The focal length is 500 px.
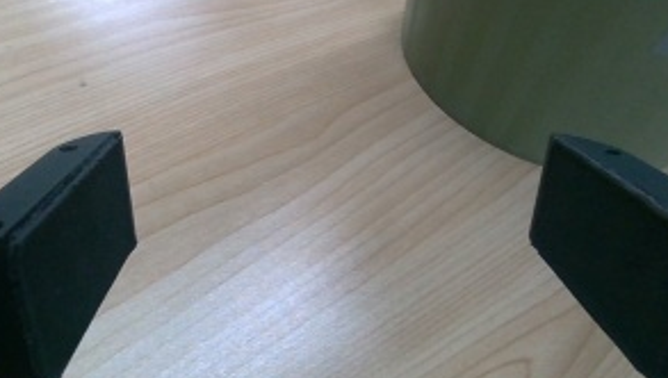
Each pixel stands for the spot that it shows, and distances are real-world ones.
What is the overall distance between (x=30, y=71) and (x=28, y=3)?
5.7cm

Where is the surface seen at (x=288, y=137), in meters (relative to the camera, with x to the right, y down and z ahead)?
(-0.021, -0.023, 0.223)

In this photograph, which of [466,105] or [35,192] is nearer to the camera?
[35,192]

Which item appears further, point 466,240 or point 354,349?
point 466,240

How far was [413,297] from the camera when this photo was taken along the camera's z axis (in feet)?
0.611

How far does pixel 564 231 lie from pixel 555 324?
108 millimetres

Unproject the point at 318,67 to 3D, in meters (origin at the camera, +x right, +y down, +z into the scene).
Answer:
(-0.008, -0.063, 0.253)

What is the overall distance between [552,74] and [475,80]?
0.034 meters

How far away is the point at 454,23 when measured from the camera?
0.689 feet

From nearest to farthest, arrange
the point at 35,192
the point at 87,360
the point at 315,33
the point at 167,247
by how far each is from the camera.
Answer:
the point at 35,192
the point at 87,360
the point at 167,247
the point at 315,33

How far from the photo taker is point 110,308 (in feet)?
0.553

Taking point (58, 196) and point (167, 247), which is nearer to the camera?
point (58, 196)

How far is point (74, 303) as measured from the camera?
0.251ft

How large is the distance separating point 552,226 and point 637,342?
0.084ft

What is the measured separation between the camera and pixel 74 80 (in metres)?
0.228

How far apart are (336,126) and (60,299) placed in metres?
0.169

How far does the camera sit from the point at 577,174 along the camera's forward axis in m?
0.091

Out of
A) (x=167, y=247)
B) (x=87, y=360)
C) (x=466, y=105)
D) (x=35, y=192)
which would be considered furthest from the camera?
(x=466, y=105)

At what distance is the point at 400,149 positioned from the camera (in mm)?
227

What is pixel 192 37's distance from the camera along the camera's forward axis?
255mm

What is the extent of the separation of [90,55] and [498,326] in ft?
0.732

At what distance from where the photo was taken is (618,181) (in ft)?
0.269

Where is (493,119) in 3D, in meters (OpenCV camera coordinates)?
(0.071, -0.031, 0.224)
